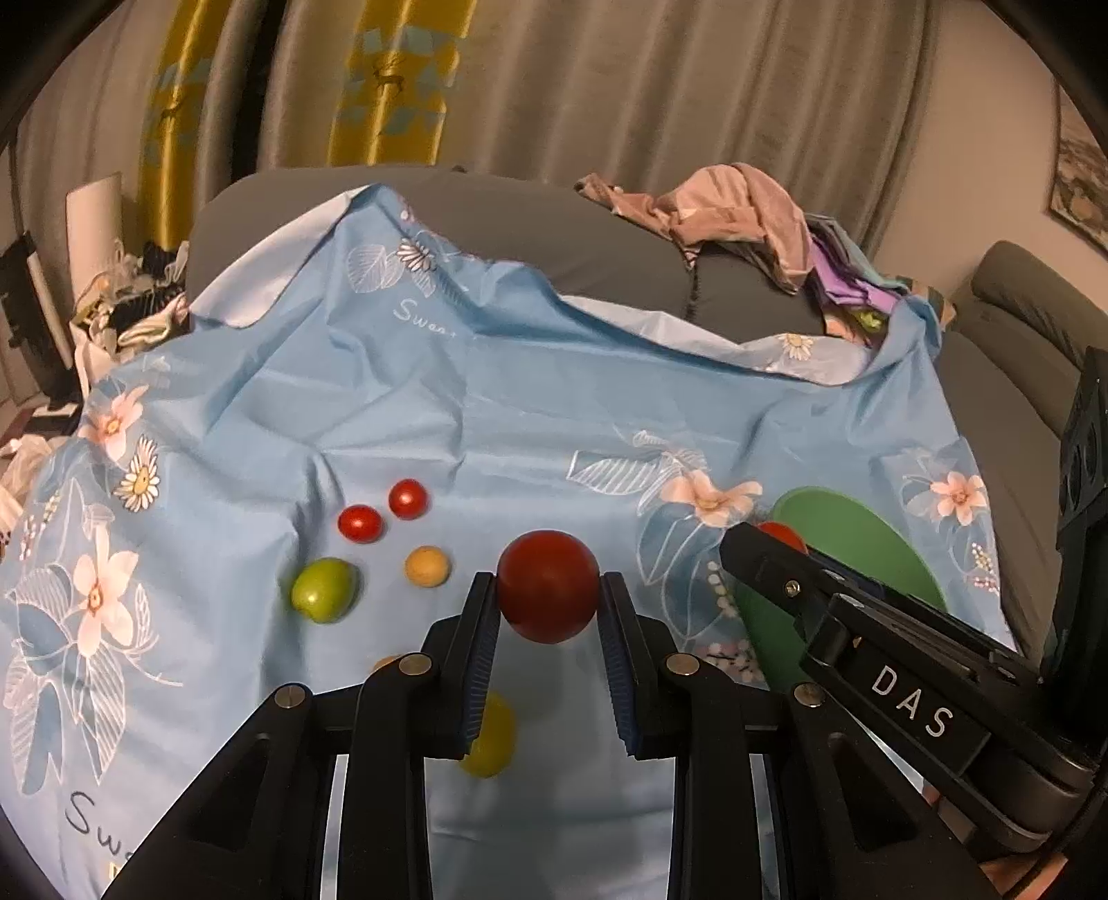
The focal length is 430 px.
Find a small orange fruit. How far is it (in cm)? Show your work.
Pixel: (426, 566)
Edges: (427, 545), (427, 588)
Apparent size = 588 - 545 = 43 px
Real size ≈ 2.6 cm
Depth = focal length × real size / apparent size = 430 × 2.6 / 43 = 26.0 cm
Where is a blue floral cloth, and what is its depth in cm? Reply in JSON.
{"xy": [430, 416], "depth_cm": 33.6}
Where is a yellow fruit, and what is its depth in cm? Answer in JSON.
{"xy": [494, 741], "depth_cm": 16.9}
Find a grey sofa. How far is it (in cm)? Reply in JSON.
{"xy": [555, 229], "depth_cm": 51.4}
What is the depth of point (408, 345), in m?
0.444
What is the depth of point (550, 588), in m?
0.108
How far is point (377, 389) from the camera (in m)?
0.372
